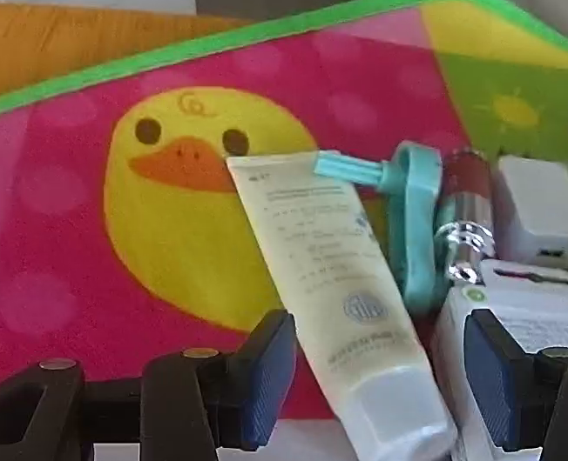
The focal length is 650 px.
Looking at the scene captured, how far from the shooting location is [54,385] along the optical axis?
9.1cm

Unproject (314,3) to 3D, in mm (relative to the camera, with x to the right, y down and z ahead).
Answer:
(61, -494, 1368)

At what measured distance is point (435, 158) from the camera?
0.23m

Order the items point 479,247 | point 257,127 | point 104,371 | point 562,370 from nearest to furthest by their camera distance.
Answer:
point 562,370, point 104,371, point 479,247, point 257,127

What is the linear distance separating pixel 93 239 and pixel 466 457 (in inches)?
5.19

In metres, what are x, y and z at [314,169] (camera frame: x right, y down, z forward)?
(0.011, -0.023, 0.243)

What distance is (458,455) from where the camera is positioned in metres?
0.17

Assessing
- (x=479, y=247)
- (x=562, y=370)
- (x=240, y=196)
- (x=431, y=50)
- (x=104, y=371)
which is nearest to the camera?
(x=562, y=370)

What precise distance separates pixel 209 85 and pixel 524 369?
205 millimetres

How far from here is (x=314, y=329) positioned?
0.601 ft

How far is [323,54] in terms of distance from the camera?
30.7 centimetres

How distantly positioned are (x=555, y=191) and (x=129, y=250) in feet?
0.54

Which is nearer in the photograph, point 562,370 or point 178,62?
point 562,370

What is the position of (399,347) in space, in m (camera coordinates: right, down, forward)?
(0.032, 0.033, 0.179)

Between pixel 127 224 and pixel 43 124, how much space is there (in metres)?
0.06

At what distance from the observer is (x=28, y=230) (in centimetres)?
20.3

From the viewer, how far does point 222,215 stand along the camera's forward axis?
0.752 feet

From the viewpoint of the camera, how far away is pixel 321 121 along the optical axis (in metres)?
0.28

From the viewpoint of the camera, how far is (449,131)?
294mm

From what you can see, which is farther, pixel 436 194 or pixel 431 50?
pixel 431 50

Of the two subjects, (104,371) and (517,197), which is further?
(517,197)

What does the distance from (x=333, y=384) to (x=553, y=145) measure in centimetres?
19.8

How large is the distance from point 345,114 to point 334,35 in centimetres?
5.7
